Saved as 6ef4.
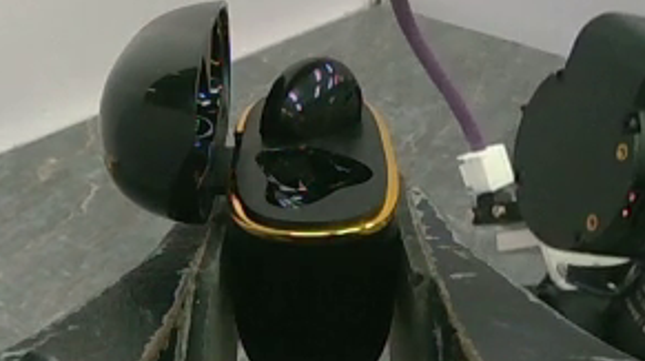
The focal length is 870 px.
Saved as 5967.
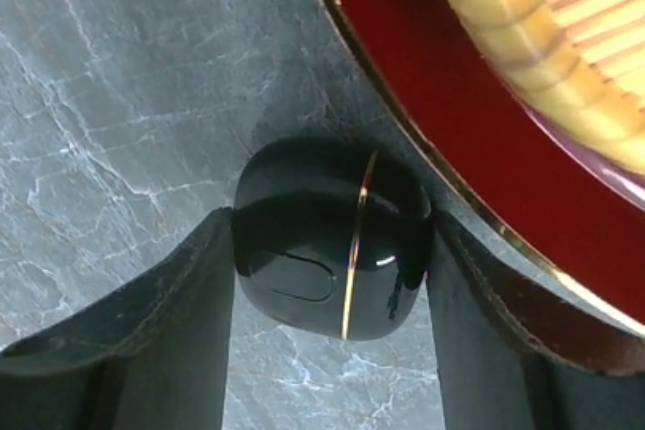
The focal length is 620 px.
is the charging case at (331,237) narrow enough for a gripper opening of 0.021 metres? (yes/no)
no
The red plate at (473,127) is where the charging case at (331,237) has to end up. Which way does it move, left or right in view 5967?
right
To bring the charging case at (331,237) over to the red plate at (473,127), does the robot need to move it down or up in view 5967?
up
